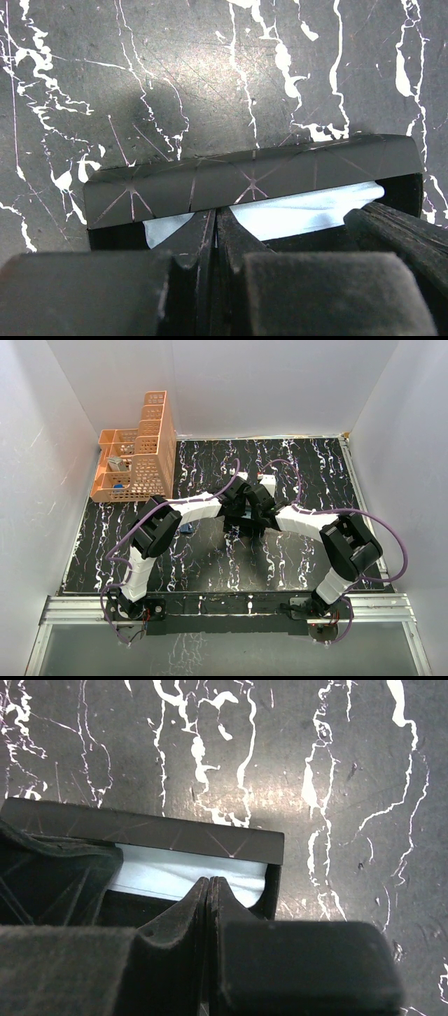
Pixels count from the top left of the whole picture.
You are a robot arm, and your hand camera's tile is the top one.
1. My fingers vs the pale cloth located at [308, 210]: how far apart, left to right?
0.052 m to the right
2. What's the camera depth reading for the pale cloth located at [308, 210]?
0.153 m
